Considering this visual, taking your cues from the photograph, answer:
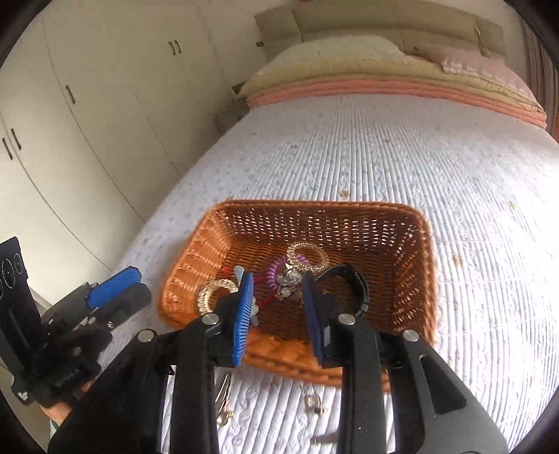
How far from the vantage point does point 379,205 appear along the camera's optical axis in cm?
22.2

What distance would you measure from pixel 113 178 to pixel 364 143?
1138mm

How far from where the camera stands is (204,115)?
142.8 cm

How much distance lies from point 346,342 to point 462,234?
0.286 metres

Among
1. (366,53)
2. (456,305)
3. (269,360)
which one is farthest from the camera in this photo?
(366,53)

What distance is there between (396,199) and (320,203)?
15.0 cm

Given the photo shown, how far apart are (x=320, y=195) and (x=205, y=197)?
25.2 centimetres

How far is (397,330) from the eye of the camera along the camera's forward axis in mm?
169

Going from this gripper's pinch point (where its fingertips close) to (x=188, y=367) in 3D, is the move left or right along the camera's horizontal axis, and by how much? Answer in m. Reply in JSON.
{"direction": "left", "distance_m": 0.030}

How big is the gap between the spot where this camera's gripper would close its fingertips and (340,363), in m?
0.066

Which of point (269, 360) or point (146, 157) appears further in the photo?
point (146, 157)

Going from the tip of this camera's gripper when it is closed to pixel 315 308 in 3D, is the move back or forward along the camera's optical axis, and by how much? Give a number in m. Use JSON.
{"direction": "back", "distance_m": 0.039}

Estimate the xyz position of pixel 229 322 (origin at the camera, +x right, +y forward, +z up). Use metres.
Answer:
(-0.021, 0.084, -0.041)

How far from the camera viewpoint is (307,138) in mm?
526

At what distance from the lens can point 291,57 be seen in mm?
783

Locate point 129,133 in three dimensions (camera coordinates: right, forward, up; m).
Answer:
(-0.827, 0.900, 0.516)

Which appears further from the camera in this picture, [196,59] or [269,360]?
[196,59]

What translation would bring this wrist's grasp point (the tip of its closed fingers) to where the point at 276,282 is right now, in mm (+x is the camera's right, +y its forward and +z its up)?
(-4, 102, -24)

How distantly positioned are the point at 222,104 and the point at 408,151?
5.521 feet

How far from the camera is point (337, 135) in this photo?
502mm

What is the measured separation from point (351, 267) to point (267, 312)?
0.339 feet

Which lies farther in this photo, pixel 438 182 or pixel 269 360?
pixel 438 182

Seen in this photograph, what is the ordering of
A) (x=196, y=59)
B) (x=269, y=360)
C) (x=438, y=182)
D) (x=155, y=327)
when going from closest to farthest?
(x=269, y=360) → (x=155, y=327) → (x=438, y=182) → (x=196, y=59)

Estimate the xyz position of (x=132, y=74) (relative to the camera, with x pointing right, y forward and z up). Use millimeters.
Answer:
(-848, 786, 880)

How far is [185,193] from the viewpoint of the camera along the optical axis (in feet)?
1.627

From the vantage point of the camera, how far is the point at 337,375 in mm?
126

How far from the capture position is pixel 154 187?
3.708 feet
